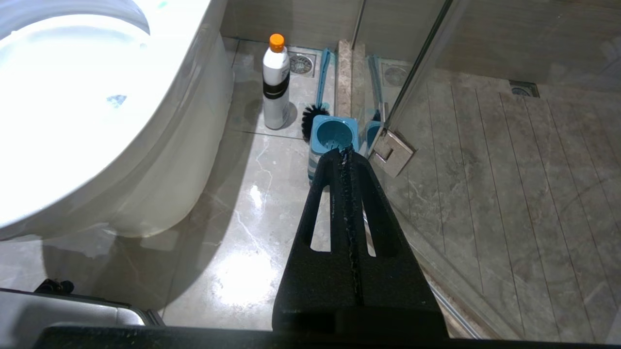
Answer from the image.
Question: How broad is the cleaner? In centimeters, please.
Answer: about 6.1 centimeters

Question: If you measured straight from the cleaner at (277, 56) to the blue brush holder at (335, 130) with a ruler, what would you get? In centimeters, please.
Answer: about 20.8 centimeters

